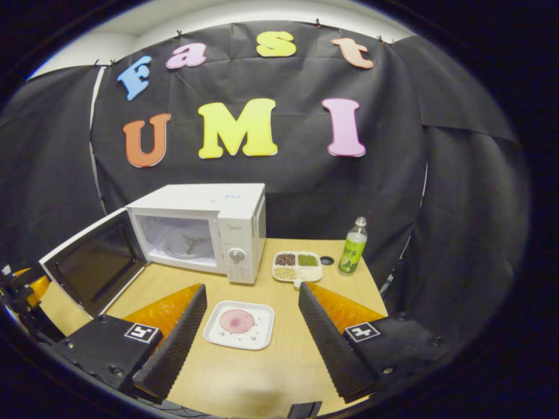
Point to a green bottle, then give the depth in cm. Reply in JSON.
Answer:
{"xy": [353, 247], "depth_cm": 49.4}

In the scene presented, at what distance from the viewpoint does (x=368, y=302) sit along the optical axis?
41.4cm

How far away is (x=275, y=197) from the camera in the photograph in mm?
790

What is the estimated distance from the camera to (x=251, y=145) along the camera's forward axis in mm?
728

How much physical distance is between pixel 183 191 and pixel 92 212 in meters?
0.651

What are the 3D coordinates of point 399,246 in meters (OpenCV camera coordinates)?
(0.683, 0.221, 0.859)

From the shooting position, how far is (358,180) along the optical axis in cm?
75.1

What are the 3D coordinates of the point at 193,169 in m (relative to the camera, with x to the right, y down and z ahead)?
(-0.380, -0.207, 0.748)

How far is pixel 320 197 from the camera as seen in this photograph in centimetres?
78.4

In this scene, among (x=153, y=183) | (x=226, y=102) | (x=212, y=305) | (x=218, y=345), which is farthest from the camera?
(x=153, y=183)

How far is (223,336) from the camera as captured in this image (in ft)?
1.027

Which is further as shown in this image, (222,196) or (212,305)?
(222,196)

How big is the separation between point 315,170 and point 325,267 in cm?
43.0

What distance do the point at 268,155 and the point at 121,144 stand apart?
0.817 m

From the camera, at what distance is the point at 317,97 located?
25.42 inches

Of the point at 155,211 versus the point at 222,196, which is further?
the point at 222,196

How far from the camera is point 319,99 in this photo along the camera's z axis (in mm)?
648

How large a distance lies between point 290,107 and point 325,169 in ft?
1.070
